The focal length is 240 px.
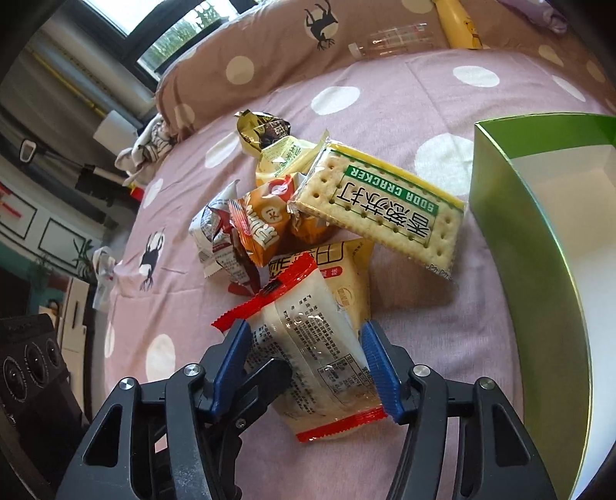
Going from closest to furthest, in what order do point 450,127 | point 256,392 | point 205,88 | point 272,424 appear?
point 256,392 < point 272,424 < point 450,127 < point 205,88

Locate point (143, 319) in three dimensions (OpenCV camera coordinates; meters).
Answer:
(-0.220, 0.075, 0.259)

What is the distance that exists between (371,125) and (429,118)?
2.47 inches

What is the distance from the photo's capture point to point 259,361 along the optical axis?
0.379 ft

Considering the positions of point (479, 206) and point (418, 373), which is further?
point (479, 206)

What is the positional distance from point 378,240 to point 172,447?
0.13 meters

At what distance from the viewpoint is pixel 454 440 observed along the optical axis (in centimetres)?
8.5

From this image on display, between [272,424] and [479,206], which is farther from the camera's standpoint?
[272,424]

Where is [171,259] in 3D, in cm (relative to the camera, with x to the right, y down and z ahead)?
(-17.5, -0.4, 27.4)

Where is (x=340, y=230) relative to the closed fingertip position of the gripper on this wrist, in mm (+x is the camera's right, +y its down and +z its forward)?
(24, -61, 44)

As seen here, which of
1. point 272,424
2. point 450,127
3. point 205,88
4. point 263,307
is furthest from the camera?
point 205,88

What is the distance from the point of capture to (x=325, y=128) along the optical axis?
24.0cm

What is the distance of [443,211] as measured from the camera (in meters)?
0.13

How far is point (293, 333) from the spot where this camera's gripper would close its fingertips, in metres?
0.02

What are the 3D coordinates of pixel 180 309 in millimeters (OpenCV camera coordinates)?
(-138, 51, 233)

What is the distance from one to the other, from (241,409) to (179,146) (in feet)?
1.93

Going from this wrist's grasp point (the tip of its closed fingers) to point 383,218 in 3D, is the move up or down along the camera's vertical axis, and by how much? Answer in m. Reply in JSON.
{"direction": "up", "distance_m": 0.062}

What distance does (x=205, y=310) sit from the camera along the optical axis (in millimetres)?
216

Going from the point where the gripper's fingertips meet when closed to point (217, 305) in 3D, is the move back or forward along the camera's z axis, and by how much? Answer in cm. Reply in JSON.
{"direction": "forward", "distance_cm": 8.1}

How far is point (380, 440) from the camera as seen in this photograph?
0.346ft

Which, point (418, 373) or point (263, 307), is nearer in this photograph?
point (418, 373)

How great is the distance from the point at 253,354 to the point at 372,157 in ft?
0.45

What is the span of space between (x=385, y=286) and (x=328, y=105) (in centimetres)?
24.7

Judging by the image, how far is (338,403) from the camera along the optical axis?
0.11m

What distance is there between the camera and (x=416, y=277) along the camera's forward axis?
140mm

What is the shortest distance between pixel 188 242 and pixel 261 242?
17.7cm

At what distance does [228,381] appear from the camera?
0.252 ft
